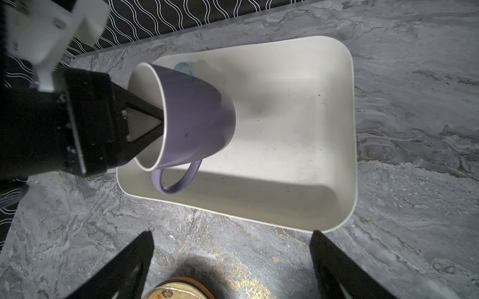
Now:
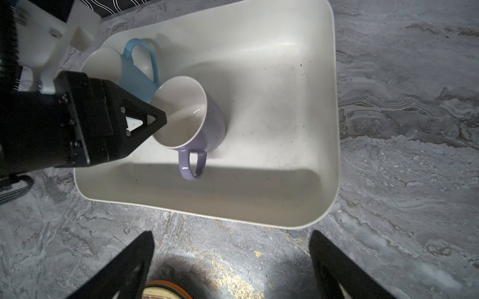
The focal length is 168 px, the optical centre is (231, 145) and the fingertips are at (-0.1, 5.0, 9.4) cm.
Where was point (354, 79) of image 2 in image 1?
[367, 111]
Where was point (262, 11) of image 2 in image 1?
[291, 50]
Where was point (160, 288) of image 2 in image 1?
[184, 283]
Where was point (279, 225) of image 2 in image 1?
[295, 228]
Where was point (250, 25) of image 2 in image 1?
[279, 60]
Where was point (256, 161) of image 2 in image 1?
[277, 174]
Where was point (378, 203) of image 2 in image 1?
[388, 221]
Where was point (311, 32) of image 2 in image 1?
[332, 69]
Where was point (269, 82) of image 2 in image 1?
[292, 107]
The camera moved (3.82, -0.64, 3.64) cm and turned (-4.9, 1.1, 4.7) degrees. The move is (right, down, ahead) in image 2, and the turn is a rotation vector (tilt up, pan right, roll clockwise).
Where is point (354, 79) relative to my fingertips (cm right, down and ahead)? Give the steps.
In image 1: (367, 111)
Lens distortion: small
With the camera's turn undone = (367, 111) rotated by (4.9, -1.1, -4.7) degrees = (361, 85)
Parallax in x = 361 − 354 = 7 px, too small to triangulate
Depth ≈ 23.3 cm
Right of the camera ≈ 17.1 cm
Down from the camera ≈ -8.6 cm
From the fingertips = (right, down, depth) − fingertips = (17.1, -8.6, 23.3) − (-0.1, 5.0, 9.4) = (17.2, -13.6, 13.9) cm
Between the fingers? no
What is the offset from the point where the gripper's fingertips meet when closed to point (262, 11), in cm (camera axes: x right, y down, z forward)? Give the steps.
In image 1: (291, 50)
Lens distortion: small
With the camera's turn undone = (291, 50) rotated by (4.9, -1.1, -4.7) degrees = (282, 26)
Parallax in x = 282 − 262 = 20 px
Pixels from centre = 282 − 231 = 51 px
Depth = (focal length × move right − pixels from centre × move ahead) ÷ parallax = (168 × 3.82 − 51 × 3.64) ÷ 20 = (641.76 − 185.64) ÷ 20 = 456.12 ÷ 20 = 22.8 cm
Right of the camera ≈ 4.2 cm
Down from the camera ≈ -17.1 cm
From the fingertips = (right, down, depth) − fingertips = (4.2, -17.1, 22.8) − (-0.1, 5.0, 9.4) = (4.3, -22.1, 13.4) cm
Between the fingers? no
